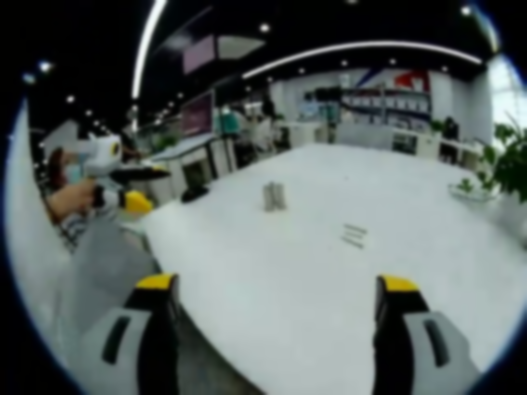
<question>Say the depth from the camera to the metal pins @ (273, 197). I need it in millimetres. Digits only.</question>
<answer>426</answer>
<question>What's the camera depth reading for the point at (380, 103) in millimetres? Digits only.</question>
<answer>3032</answer>
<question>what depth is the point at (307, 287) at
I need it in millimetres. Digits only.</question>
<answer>224</answer>
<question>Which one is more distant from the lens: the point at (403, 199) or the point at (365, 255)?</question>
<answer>point at (403, 199)</answer>
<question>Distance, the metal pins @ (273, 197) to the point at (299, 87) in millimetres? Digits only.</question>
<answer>5036</answer>
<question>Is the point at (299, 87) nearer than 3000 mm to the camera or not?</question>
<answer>no</answer>
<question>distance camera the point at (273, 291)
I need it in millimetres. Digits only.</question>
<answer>223</answer>
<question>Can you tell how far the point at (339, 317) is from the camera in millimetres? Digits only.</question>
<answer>174</answer>
